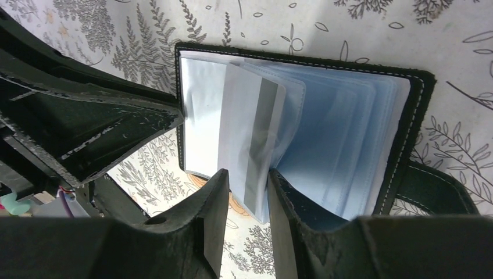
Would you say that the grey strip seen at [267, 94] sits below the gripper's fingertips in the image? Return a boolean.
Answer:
False
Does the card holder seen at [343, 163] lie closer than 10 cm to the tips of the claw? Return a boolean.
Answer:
True
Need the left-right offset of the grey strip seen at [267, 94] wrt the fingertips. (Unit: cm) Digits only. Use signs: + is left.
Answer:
-1.1
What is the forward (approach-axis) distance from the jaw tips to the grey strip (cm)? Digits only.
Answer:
2.8
